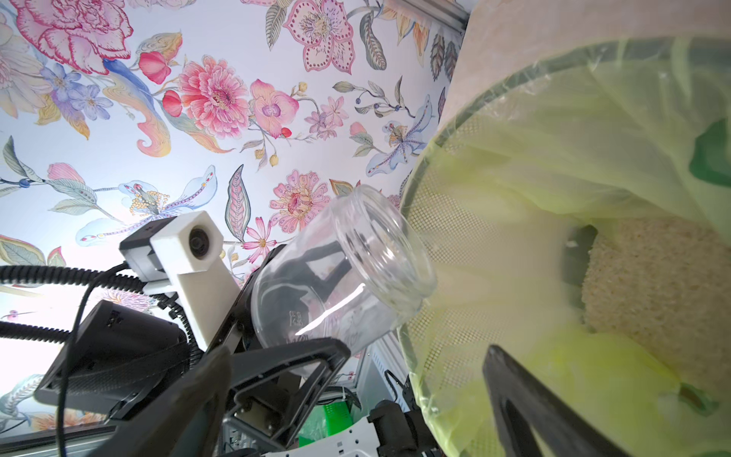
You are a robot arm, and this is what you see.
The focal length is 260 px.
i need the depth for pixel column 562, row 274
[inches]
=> Close to 12.1 in.
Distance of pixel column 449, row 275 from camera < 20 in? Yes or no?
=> yes
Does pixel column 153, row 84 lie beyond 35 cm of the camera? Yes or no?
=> yes
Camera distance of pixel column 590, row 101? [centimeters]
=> That's 13.9 cm.
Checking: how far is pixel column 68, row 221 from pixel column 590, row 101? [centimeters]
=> Around 73.2 cm, point to point.
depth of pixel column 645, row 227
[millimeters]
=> It's about 261 mm away.
